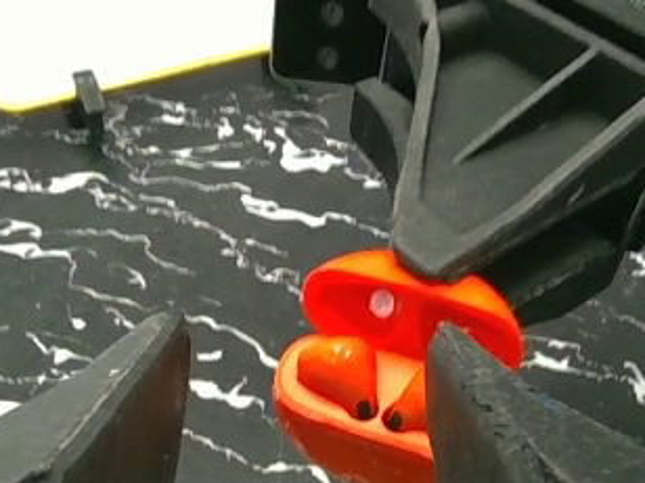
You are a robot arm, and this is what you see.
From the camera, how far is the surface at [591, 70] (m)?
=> 0.203
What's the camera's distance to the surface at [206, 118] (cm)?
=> 53.4
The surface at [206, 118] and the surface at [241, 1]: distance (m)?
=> 0.092
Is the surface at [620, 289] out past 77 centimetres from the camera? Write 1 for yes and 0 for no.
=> 0
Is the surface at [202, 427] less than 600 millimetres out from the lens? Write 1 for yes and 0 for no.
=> 1
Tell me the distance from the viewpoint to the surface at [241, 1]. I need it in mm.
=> 563
